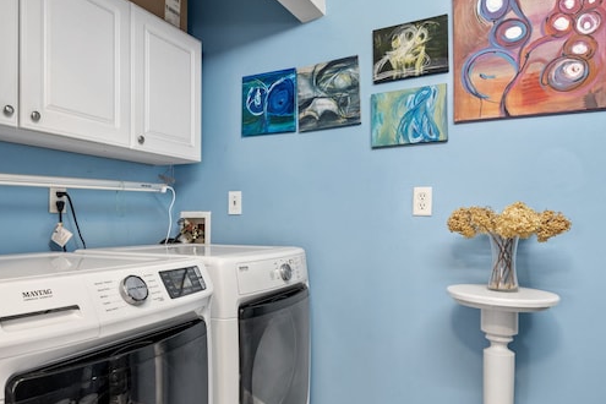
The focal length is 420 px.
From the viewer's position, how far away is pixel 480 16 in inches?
66.2

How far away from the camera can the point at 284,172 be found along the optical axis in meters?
2.04

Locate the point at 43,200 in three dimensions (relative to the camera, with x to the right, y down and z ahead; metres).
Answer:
(-1.09, -0.01, 1.69)

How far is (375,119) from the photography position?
72.4 inches

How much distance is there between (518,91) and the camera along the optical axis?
161cm

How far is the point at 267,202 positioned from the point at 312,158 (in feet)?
1.05

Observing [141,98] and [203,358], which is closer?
[203,358]

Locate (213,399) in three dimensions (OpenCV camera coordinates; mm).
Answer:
(-283, 624, 1278)

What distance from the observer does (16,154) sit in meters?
1.60

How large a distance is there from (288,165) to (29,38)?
3.71 feet

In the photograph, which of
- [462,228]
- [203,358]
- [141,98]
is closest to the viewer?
[203,358]

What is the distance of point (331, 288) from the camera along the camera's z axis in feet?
6.23

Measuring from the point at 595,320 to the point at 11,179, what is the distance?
211 centimetres

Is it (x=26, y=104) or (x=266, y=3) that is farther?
(x=266, y=3)

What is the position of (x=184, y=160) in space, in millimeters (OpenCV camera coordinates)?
(-612, -209, 2118)

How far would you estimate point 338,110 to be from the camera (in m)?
1.92

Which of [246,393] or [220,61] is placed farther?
[220,61]

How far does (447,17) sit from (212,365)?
5.21 feet

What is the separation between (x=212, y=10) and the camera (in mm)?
2290

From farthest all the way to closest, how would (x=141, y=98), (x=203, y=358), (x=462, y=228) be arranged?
(x=141, y=98), (x=462, y=228), (x=203, y=358)

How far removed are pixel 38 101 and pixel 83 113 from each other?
6.7 inches

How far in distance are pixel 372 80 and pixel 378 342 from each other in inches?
44.9

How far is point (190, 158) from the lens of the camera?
2072 millimetres
